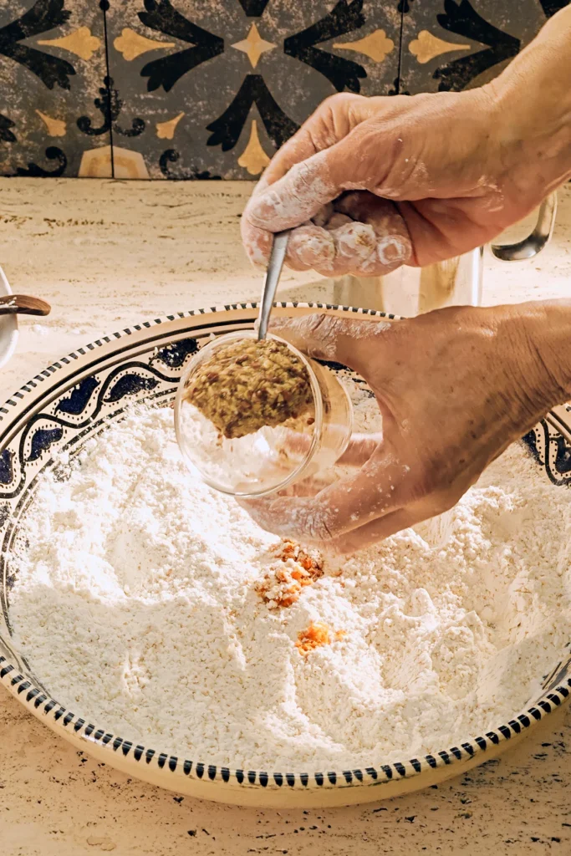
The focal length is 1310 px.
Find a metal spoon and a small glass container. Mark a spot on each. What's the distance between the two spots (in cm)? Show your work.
Metal spoon: pixel (272, 281), depth ≈ 65.4 cm
Small glass container: pixel (265, 444), depth ≈ 66.0 cm
Offset in the image plane ≈ 8.2 cm
Depth offset = 66.0 - 65.4 = 0.6 cm
Distance = √(offset in the image plane² + depth offset²) = √(8.2² + 0.6²) = 8.2 cm
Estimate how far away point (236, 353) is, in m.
0.657
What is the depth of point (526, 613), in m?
0.681
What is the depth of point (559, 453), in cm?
75.3
